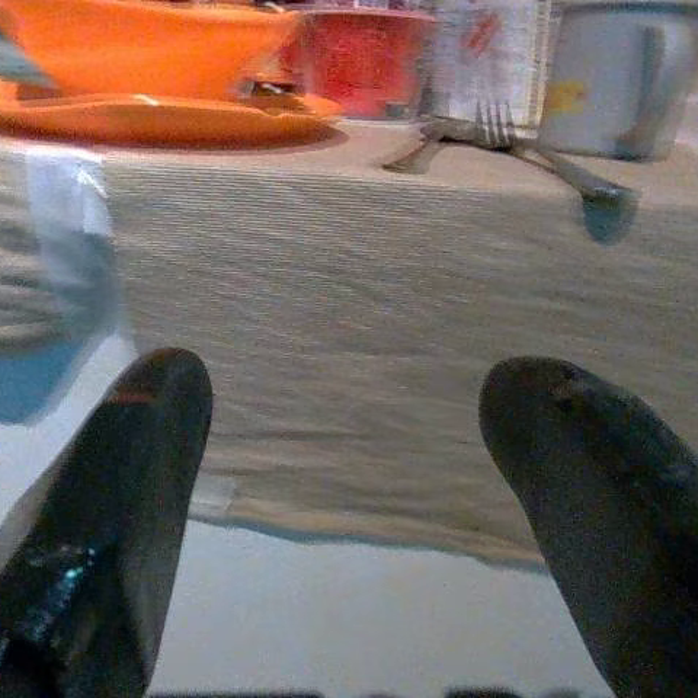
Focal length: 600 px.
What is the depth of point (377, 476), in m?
0.31
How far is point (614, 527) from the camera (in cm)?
6.7
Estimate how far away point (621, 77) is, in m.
0.33
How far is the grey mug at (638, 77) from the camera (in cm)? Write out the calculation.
True span ~ 7.6 cm
Opposite edges: (551, 63), (689, 86)
Apparent span = sqrt((689 - 551)**2 + (86 - 63)**2) = 140 px
Distance = focal length * true span / apparent span = 600 * 7.6 / 140 = 32.6 cm
